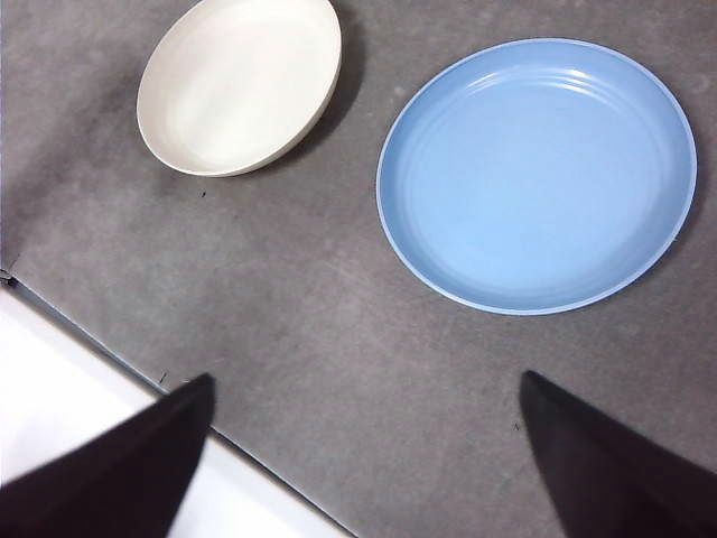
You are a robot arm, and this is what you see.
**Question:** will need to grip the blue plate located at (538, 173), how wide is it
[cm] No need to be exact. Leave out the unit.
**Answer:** 20

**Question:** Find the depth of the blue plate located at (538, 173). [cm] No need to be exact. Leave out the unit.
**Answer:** 35

